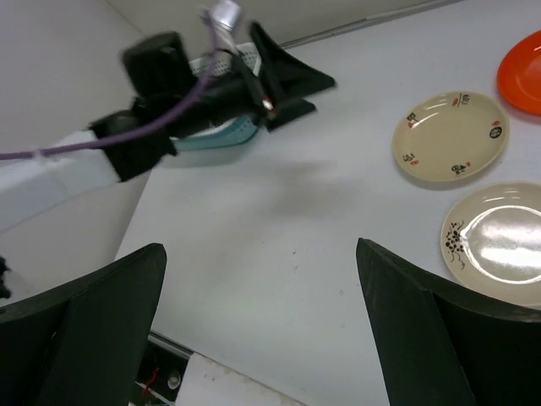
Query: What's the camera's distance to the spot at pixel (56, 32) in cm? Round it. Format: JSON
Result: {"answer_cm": 76}
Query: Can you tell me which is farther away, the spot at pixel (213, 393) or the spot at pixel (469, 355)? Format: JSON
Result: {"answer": "spot at pixel (213, 393)"}
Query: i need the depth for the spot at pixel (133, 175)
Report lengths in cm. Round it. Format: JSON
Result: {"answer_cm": 40}
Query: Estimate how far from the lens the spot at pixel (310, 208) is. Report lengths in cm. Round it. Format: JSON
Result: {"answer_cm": 57}
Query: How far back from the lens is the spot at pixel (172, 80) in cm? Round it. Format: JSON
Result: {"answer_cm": 37}
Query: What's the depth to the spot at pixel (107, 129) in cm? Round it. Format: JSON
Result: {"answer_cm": 38}
